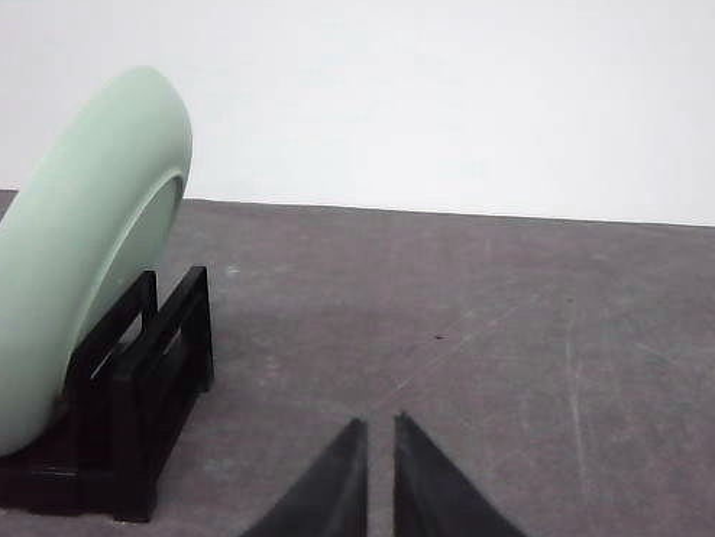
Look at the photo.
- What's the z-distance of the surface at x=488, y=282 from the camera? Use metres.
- 0.563 m
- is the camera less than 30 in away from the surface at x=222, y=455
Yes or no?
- yes
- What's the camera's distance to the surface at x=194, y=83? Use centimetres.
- 69.1 cm
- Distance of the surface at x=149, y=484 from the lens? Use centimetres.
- 30.4 cm
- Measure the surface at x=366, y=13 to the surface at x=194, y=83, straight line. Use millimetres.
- 191 mm
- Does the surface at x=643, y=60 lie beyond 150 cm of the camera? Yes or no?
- no
